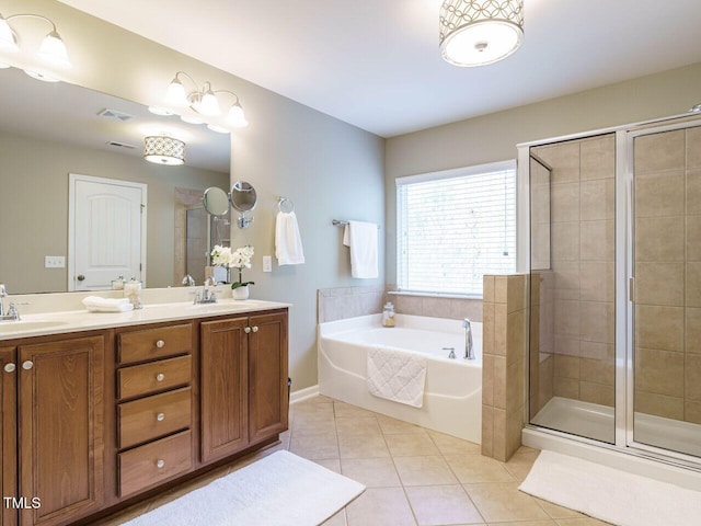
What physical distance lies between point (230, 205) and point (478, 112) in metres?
2.31

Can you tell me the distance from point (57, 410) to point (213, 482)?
89 cm

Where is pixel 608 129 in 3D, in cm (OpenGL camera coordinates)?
(153, 79, -225)

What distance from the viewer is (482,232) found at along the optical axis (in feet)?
11.4

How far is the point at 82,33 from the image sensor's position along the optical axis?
206cm

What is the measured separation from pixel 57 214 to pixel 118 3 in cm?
114

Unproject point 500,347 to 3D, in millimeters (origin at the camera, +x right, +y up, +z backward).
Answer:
(898, -510, -2281)

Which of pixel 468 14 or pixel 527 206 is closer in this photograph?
pixel 468 14

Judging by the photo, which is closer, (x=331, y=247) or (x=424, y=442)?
(x=424, y=442)

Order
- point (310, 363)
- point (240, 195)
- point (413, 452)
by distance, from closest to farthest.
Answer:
point (413, 452) → point (240, 195) → point (310, 363)

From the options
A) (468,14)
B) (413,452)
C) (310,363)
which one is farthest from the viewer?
(310,363)

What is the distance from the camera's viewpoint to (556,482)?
6.65 ft

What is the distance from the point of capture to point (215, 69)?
8.74 ft

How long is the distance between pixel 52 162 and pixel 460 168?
3081 mm

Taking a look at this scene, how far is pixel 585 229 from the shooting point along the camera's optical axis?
2.72 meters

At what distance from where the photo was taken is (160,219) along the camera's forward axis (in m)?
2.38

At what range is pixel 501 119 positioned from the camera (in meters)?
3.37

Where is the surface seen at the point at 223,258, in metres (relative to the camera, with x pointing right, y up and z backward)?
(-0.88, 0.03, -2.65)

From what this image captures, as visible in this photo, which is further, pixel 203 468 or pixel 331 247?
pixel 331 247

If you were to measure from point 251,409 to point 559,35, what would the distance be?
287 centimetres

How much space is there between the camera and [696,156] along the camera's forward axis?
2412 mm

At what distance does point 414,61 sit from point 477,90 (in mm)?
687

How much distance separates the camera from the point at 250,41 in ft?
7.63
